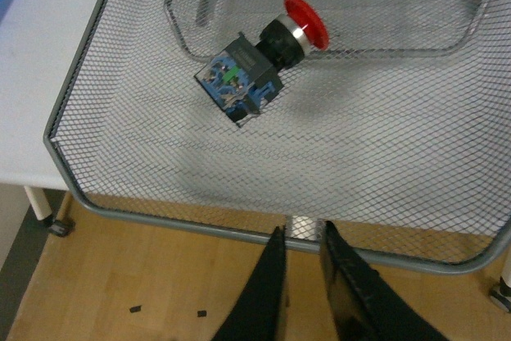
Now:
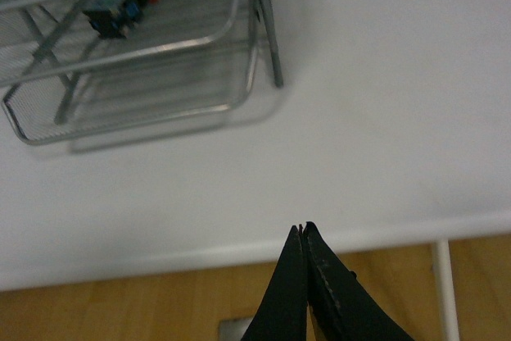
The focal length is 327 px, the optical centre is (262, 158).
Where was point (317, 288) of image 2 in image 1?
on the gripper
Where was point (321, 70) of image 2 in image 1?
out of view
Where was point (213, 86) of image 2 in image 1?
[384, 0]
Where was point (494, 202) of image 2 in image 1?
out of view
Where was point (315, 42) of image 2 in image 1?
out of view
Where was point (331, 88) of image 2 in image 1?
out of view
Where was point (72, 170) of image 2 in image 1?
hidden
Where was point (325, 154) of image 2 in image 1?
out of view
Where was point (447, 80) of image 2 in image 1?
out of view
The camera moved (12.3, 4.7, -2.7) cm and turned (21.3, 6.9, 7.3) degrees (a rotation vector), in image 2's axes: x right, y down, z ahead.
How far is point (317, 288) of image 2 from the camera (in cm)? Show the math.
Same point in image 1: it moves with the camera, so can't triangulate
Estimated depth ≈ 7.8 cm
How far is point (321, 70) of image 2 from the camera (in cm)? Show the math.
Same point in image 1: out of view, so can't triangulate
Estimated depth ≈ 36.8 cm
